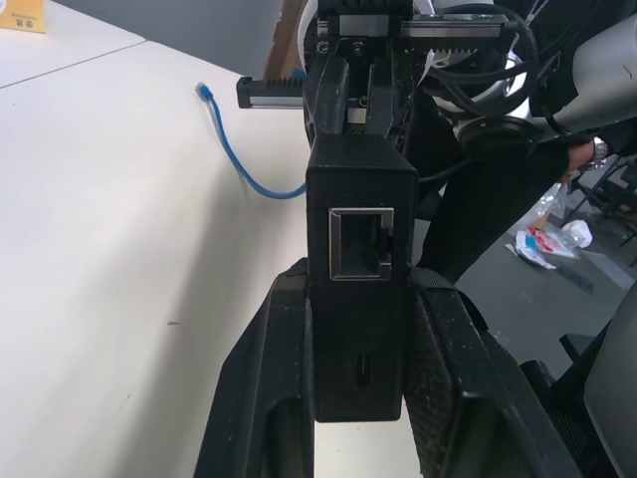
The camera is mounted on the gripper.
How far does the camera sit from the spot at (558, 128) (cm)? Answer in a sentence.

Seen from the camera, the spot at (558, 128) lies at a depth of 30.5 centimeters.

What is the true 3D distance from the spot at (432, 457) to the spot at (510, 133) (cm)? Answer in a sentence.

Taking depth into account, the spot at (432, 457) and the spot at (510, 133) are 31.9 centimeters apart.

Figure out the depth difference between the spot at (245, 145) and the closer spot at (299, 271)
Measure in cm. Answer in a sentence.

The extra depth of the spot at (245, 145) over the spot at (299, 271) is 31.5 centimeters.

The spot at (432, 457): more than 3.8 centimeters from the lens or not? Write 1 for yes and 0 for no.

1

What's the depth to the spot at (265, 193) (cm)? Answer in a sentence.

The depth of the spot at (265, 193) is 34.6 centimeters.

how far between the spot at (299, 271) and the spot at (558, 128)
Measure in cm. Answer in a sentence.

Taking depth into account, the spot at (299, 271) and the spot at (558, 128) are 30.2 centimeters apart.

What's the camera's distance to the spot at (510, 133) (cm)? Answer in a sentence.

The photo places the spot at (510, 133) at a depth of 32.5 centimeters.

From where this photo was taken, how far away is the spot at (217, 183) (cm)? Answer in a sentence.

From the look of it, the spot at (217, 183) is 33.5 centimeters from the camera.

